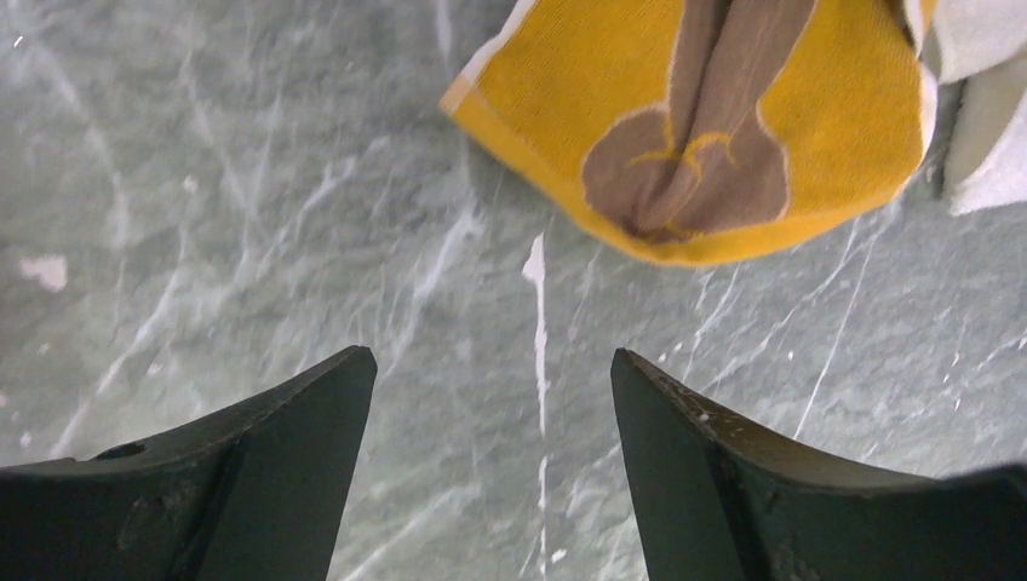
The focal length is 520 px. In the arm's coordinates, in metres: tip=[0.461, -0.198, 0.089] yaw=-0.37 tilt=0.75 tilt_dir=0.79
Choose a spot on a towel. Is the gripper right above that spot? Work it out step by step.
Towel: pixel (715, 124)
Spot straight below the gripper: (431, 297)
Offset right in the image ~ 0.114 m
Offset up in the image ~ 0.074 m
Image right, in the arm's axes = (cos(yaw), sin(yaw)) = (cos(-0.37), sin(-0.37)) = (0.932, -0.362)
Image up, in the arm's axes = (-sin(yaw), cos(yaw)) = (0.362, 0.932)
Move = offset right * image right + offset up * image up = 0.114 * (0.932, -0.362) + 0.074 * (0.362, 0.932) = (0.133, 0.028) m
Goal = tip + move = (0.461, -0.198) + (0.133, 0.028) = (0.594, -0.170) m
Length of the move = sqrt(0.133**2 + 0.028**2) = 0.136 m
Lined up (within 0.02 m)? 0.136 >= 0.02, so no
